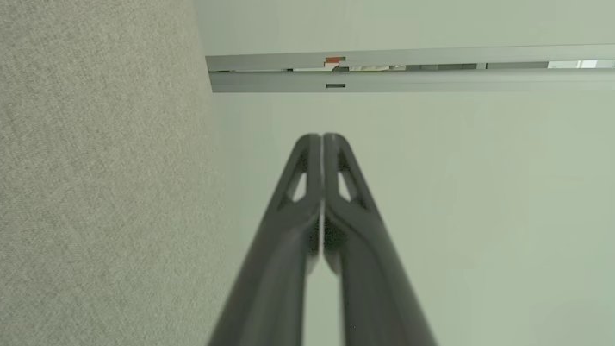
the surface at (392, 99) distance from viewpoint: 76.0 centimetres
which nearer the surface at (537, 46) or the surface at (607, 274): The surface at (537, 46)
nearer of the surface at (8, 238) and the surface at (510, 330): The surface at (8, 238)
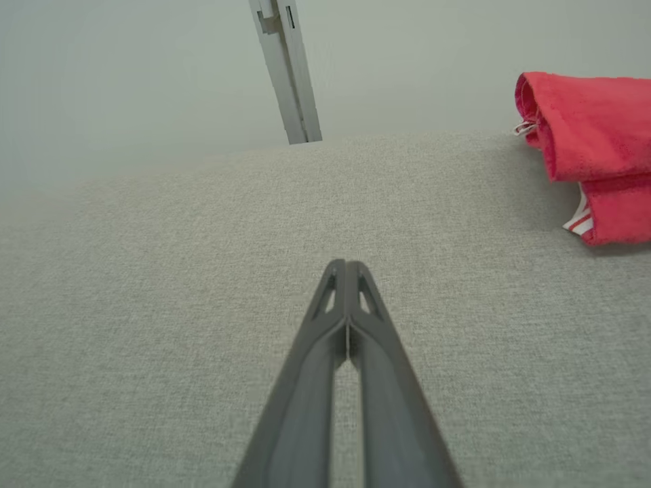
the surface at (56, 176) distance from viewpoint: 84.6 centimetres
which nearer the surface at (283, 32) or the surface at (228, 150): The surface at (283, 32)
nearer of the surface at (395, 181) and the surface at (293, 126): The surface at (395, 181)
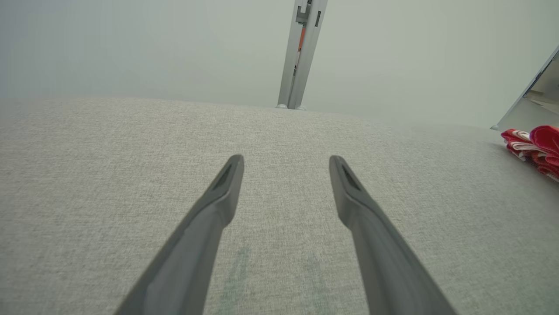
the surface at (54, 68) distance from viewpoint: 46.9 centimetres
which nearer the surface at (391, 78) or the surface at (446, 219): The surface at (446, 219)
nearer of the surface at (340, 295) and the surface at (419, 152): The surface at (340, 295)
